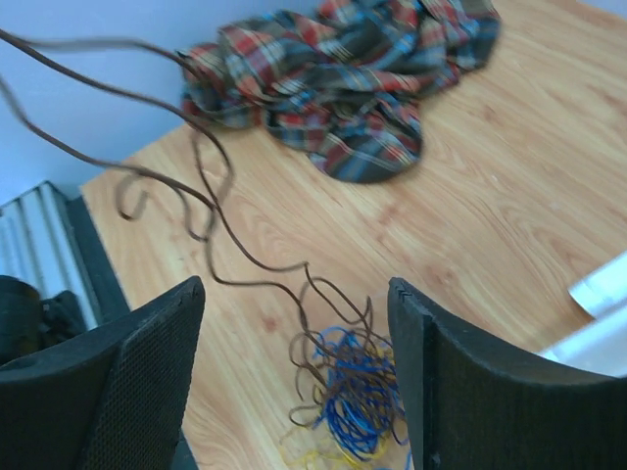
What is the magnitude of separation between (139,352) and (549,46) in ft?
2.043

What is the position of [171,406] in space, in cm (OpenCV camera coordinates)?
(-3.8, 4.6, 11.2)

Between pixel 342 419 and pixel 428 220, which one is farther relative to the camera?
pixel 428 220

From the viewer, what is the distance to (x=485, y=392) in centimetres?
6.6

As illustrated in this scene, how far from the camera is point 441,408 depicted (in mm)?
87

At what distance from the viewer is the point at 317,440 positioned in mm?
346

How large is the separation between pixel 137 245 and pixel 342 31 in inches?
14.15

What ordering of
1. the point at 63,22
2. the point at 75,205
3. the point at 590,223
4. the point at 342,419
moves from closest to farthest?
the point at 342,419 → the point at 590,223 → the point at 63,22 → the point at 75,205

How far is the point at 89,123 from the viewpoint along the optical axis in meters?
0.579

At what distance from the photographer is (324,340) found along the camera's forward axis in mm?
391

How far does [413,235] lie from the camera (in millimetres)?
431

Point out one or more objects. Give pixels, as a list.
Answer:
- brown cable [212,240]

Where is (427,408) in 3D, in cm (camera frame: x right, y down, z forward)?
(2.6, 4.0, 9.6)

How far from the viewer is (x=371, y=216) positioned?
17.86 inches

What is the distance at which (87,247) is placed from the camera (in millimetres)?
529

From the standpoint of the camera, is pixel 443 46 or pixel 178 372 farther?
pixel 443 46

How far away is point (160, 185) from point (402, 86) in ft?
1.070

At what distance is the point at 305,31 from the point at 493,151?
275 mm
